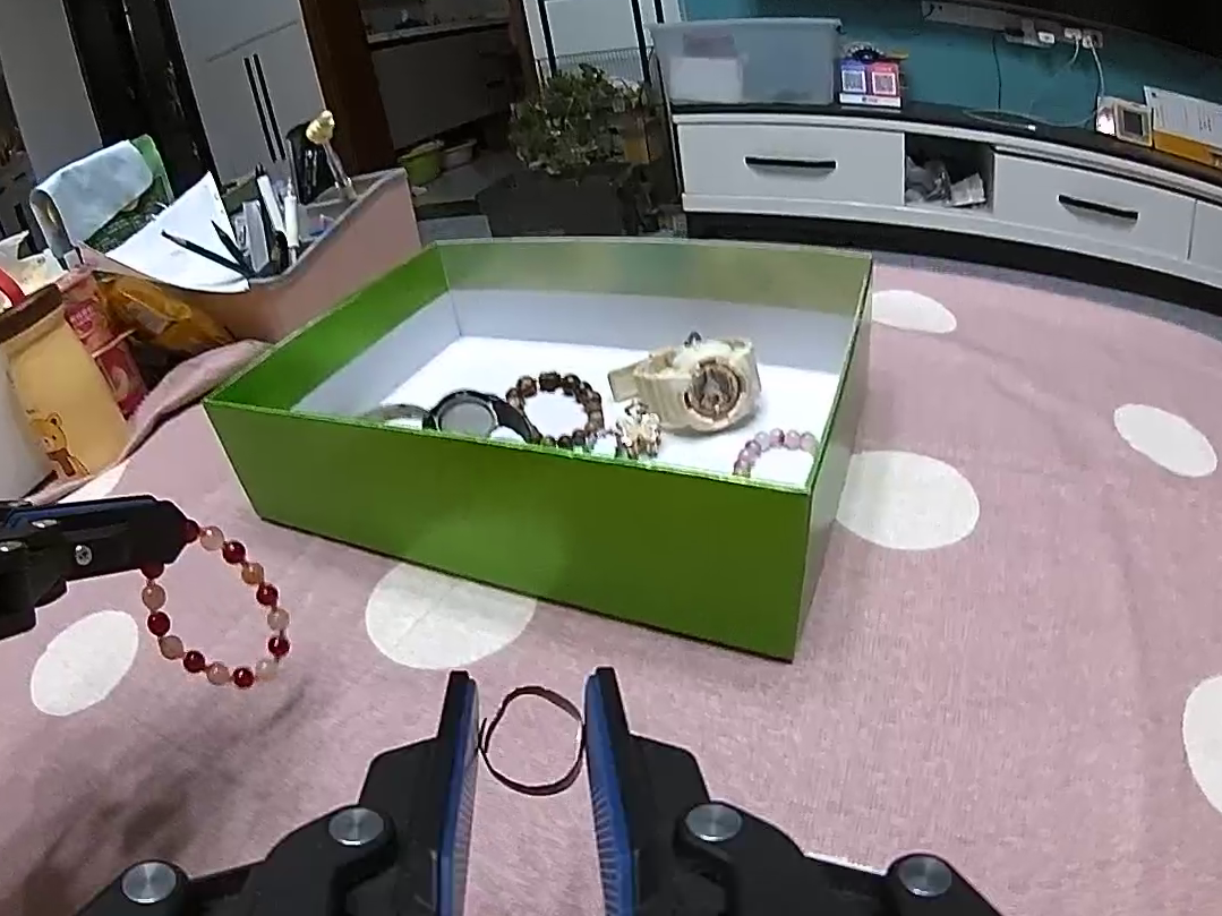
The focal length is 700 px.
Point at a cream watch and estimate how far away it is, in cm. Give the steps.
Pixel: (700, 384)
Endpoints: (684, 343), (684, 430)
Apparent size = 430 − 343 = 87 px
Real size ≈ 4.2 cm
Depth = focal length × real size / apparent size = 700 × 4.2 / 87 = 33.8 cm
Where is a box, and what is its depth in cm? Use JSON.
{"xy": [668, 542], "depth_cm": 21.6}
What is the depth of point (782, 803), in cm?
18.7
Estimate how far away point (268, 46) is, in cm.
221.3
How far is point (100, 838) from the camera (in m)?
0.208
